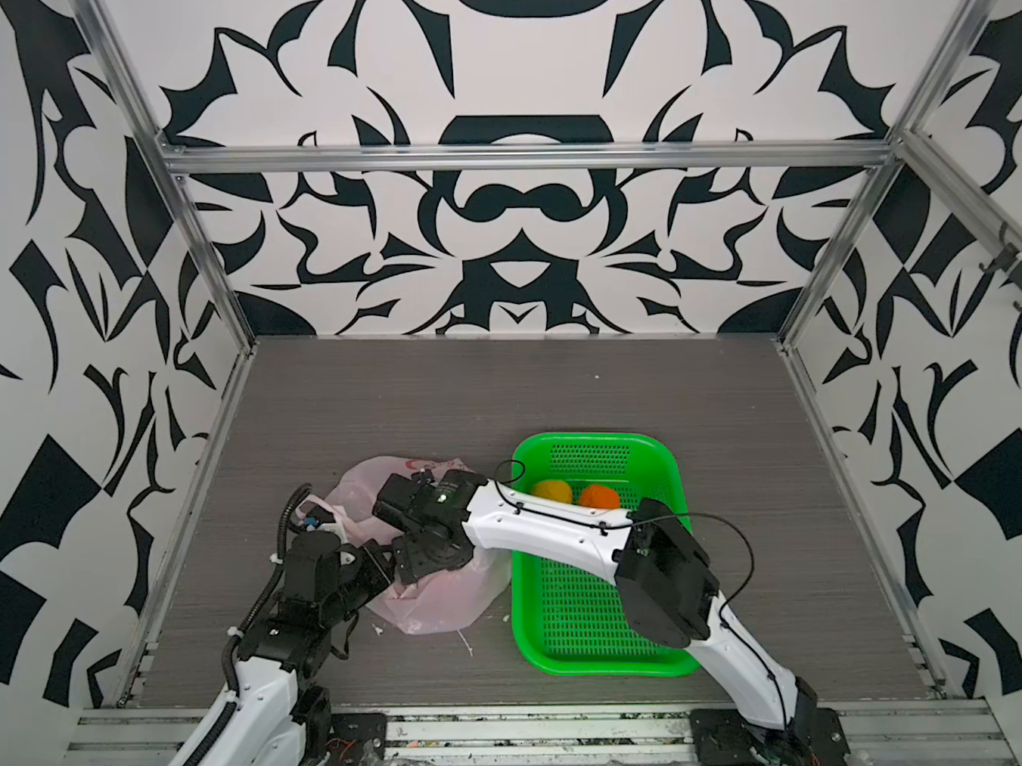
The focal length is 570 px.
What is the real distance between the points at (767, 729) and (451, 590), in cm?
41.6
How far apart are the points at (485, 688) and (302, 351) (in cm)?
78.6
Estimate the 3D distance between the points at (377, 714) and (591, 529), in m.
0.444
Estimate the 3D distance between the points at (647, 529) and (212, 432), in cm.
92.0
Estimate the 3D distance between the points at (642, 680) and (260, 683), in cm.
51.7
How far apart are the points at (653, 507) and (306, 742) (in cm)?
47.1
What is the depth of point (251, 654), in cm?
59.4
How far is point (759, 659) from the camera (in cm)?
62.3
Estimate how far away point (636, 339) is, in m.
1.269
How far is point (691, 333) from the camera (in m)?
1.291
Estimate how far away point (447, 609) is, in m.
0.805
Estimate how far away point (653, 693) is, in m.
0.795
